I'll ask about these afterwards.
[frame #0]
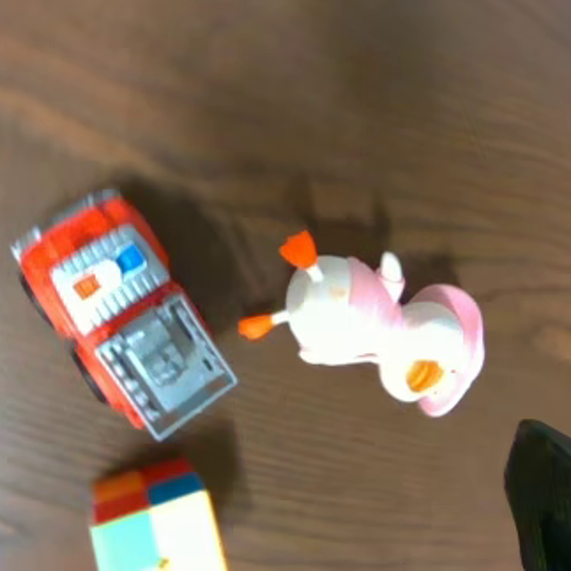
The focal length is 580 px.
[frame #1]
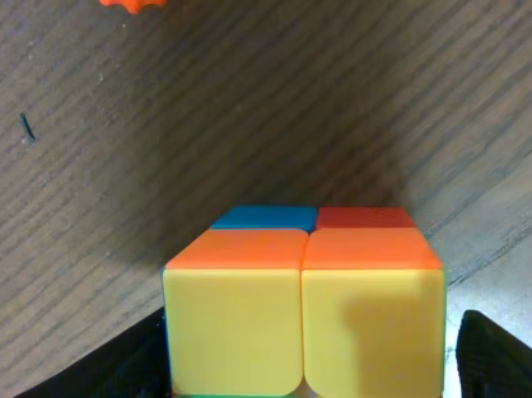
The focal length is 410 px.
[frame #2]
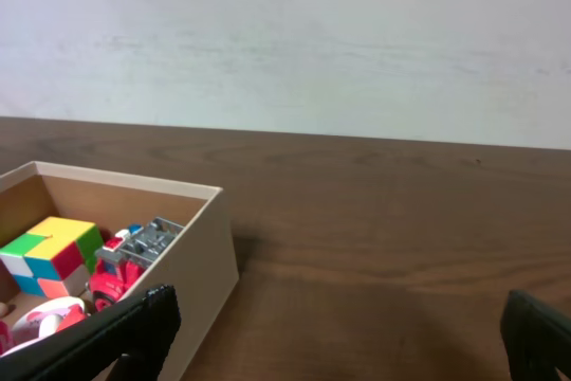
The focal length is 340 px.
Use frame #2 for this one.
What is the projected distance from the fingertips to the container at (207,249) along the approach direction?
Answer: 142 millimeters
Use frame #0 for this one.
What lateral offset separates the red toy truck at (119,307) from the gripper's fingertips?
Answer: 43 millimeters left
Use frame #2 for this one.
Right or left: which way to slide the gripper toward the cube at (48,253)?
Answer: left
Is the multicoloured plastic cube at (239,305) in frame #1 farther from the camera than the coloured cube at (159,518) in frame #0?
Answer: no
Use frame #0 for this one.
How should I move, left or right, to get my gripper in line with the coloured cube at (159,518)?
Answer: left
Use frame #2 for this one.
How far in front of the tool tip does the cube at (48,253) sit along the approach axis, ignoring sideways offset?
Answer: 154 millimeters
